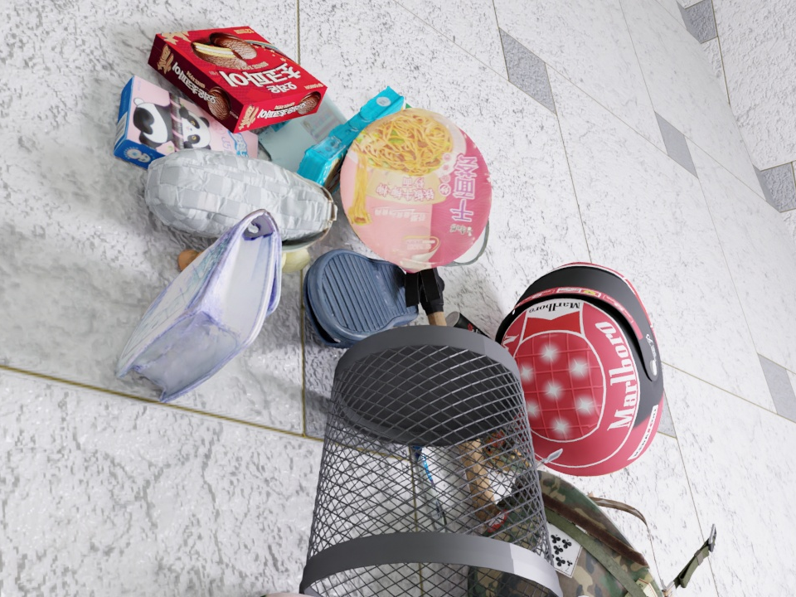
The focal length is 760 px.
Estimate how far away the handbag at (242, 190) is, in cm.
74.5
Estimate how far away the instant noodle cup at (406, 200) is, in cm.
88.2
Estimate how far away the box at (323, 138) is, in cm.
92.2
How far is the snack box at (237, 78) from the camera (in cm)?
85.7
